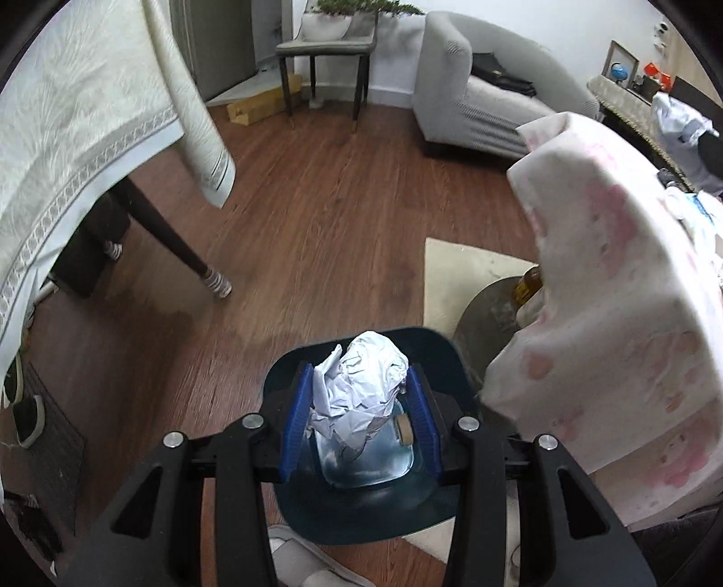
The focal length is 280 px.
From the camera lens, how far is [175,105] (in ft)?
0.748

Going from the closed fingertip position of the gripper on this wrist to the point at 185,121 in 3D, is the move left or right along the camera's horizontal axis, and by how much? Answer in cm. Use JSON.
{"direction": "left", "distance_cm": 23.0}

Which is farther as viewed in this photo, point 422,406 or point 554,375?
point 554,375

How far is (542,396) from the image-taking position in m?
0.184

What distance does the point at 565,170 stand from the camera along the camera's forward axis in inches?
5.92

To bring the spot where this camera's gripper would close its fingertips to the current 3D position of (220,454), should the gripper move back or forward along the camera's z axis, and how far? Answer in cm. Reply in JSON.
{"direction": "back", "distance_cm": 7.1}

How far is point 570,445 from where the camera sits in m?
0.152

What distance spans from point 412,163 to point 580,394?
1.011 m

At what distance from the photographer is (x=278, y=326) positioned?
607 mm

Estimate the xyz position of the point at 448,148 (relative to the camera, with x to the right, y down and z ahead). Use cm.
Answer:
(39.5, -67.1, 106.4)

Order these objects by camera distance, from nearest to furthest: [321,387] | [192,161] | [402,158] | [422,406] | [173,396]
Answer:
[422,406] < [321,387] < [192,161] < [173,396] < [402,158]

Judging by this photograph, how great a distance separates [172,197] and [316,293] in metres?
0.750

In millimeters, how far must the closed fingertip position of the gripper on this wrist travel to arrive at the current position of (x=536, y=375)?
143

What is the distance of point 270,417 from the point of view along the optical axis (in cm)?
8.2

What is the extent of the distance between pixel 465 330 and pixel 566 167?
36.6 cm

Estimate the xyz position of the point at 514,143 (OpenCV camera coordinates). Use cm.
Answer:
(59.8, -59.9, 82.0)

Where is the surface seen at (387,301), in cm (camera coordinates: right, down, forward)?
(6.6, 0.6, 65.2)

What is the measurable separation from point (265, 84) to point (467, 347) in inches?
88.36

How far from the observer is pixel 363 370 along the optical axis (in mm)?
115

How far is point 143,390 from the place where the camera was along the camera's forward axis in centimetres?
49.4

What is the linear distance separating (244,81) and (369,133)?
1683mm

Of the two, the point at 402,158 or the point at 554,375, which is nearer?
the point at 554,375

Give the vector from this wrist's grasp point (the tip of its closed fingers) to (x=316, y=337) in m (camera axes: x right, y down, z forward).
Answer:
(-0.092, 0.050, 0.467)

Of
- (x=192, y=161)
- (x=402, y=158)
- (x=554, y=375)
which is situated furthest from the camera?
(x=402, y=158)

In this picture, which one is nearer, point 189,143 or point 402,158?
point 189,143

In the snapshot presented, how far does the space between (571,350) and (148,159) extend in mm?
448

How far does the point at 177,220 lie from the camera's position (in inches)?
30.52
